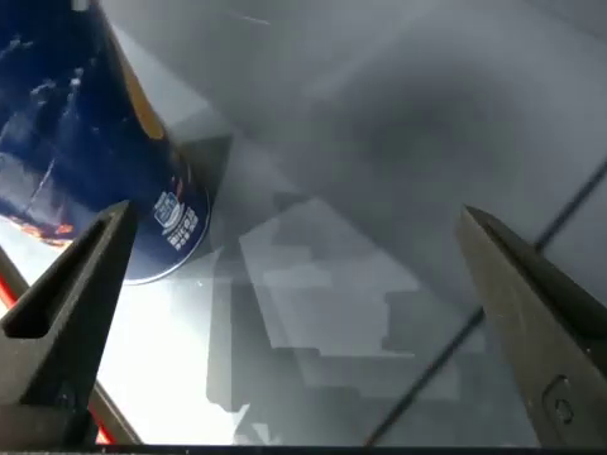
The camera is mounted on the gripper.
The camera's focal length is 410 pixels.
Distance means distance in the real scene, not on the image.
distance from the spot at pixel (546, 372) to the spot at pixel (440, 147)? Roughly is fine.
=> That's roughly 6 inches.
How far from the camera would you say the spot at pixel (440, 147) is? Roughly is fine.
=> Close to 9 inches.
How far does the spot at pixel (27, 37) lie from the point of view of this shot? Roughly is fine.
=> Looks like 3 inches.
What's the distance between the spot at pixel (594, 51) and the spot at pixel (151, 408)? Roughly is fine.
=> Best guess: 12 inches.
